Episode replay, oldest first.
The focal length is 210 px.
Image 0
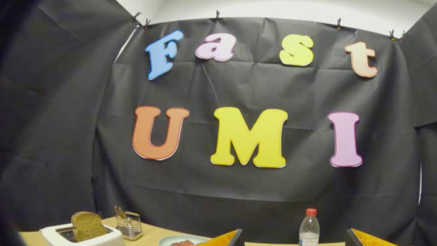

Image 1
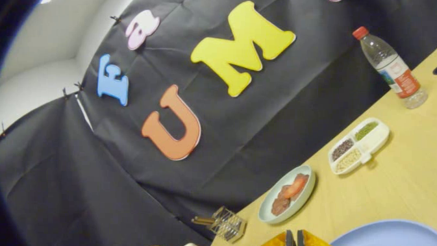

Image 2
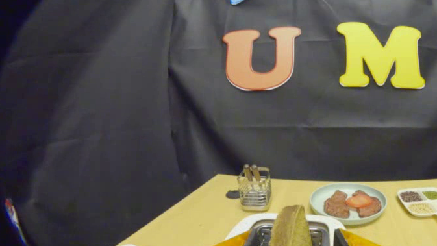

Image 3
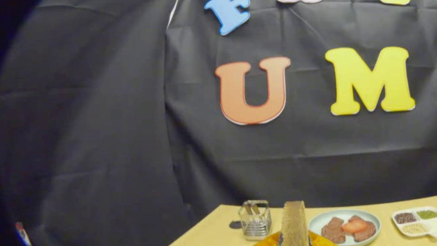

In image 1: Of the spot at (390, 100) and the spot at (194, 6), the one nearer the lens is the spot at (390, 100).
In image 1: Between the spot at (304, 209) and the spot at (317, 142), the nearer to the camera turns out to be the spot at (304, 209).
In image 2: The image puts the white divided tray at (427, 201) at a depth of 29.0 cm.
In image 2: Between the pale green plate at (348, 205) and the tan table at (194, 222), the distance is 39.5 cm.
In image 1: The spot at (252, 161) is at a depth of 82.8 cm.
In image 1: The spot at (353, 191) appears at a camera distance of 31.1 cm.
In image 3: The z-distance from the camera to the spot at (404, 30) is 56.2 cm.
